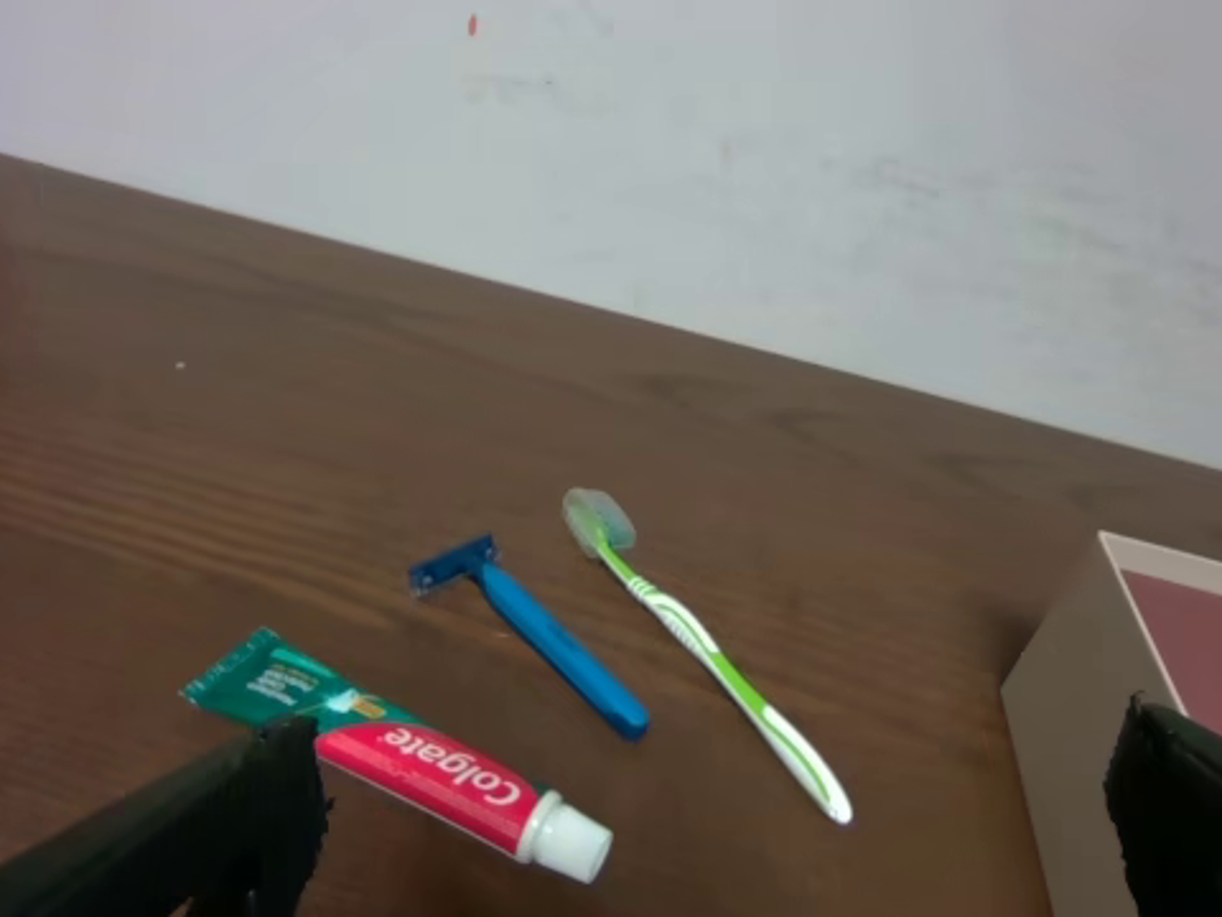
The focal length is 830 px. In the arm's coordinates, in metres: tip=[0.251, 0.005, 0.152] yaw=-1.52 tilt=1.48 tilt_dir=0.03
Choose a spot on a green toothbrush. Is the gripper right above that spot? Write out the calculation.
Green toothbrush: at (596, 520)
Where the gripper would land: below the image
Error right in the image ≈ -0.010 m
Error up in the image ≈ 0.249 m
Image right, in the arm's axes = (cos(yaw), sin(yaw)) = (cos(-1.52), sin(-1.52)) = (0.051, -0.999)
Image up, in the arm's axes = (-sin(yaw), cos(yaw)) = (0.999, 0.051)
Move = error right * image right + error up * image up = -0.010 * (0.051, -0.999) + 0.249 * (0.999, 0.051) = (0.248, 0.023) m
Target = tip + move = (0.251, 0.005) + (0.248, 0.023) = (0.499, 0.028) m
Distance to move = sqrt(0.248^2 + 0.023^2) = 0.249 m
Lined up (within 0.02 m)? 0.249 >= 0.02, so no
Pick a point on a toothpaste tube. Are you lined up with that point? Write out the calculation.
Toothpaste tube: at (268, 683)
Where the gripper would land: below the image
Error right in the image ≈ -0.107 m
Error up in the image ≈ 0.130 m
Image right, in the arm's axes = (cos(yaw), sin(yaw)) = (cos(-1.52), sin(-1.52)) = (0.051, -0.999)
Image up, in the arm's axes = (-sin(yaw), cos(yaw)) = (0.999, 0.051)
Move = error right * image right + error up * image up = -0.107 * (0.051, -0.999) + 0.130 * (0.999, 0.051) = (0.124, 0.114) m
Target = tip + move = (0.251, 0.005) + (0.124, 0.114) = (0.375, 0.119) m
Distance to move = sqrt(0.124^2 + 0.114^2) = 0.168 m
Lined up (within 0.02 m)? 0.168 >= 0.02, so no
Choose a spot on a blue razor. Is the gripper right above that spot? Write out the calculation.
Blue razor: at (472, 559)
Where the gripper would land: below the image
Error right in the image ≈ -0.058 m
Error up in the image ≈ 0.210 m
Image right, in the arm's axes = (cos(yaw), sin(yaw)) = (cos(-1.52), sin(-1.52)) = (0.051, -0.999)
Image up, in the arm's axes = (-sin(yaw), cos(yaw)) = (0.999, 0.051)
Move = error right * image right + error up * image up = -0.058 * (0.051, -0.999) + 0.210 * (0.999, 0.051) = (0.207, 0.069) m
Target = tip + move = (0.251, 0.005) + (0.207, 0.069) = (0.458, 0.074) m
Distance to move = sqrt(0.207^2 + 0.069^2) = 0.218 m
Lined up (within 0.02 m)? 0.218 >= 0.02, so no
